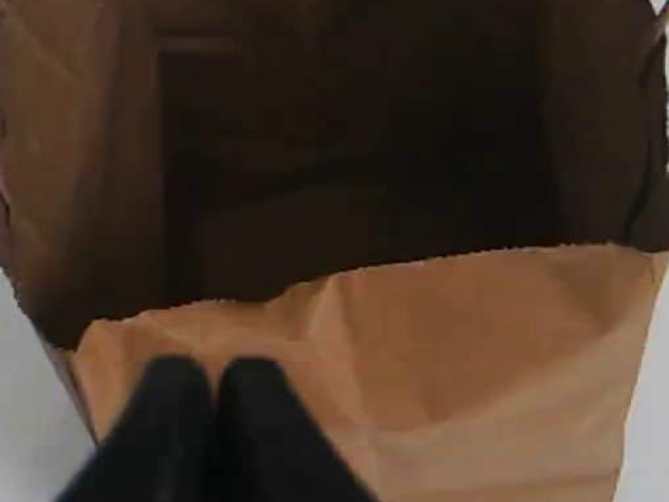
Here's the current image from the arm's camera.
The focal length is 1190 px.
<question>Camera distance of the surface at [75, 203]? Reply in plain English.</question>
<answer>The surface at [75, 203] sits 14.2 in from the camera.</answer>
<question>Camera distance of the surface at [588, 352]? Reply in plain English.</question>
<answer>The surface at [588, 352] sits 11.8 in from the camera.</answer>
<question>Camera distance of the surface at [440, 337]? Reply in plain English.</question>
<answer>The surface at [440, 337] sits 11.8 in from the camera.</answer>
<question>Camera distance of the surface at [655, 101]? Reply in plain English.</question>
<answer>The surface at [655, 101] sits 11.6 in from the camera.</answer>
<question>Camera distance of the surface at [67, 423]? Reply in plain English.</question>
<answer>The surface at [67, 423] sits 21.2 in from the camera.</answer>
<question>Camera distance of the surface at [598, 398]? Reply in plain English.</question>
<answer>The surface at [598, 398] sits 12.9 in from the camera.</answer>
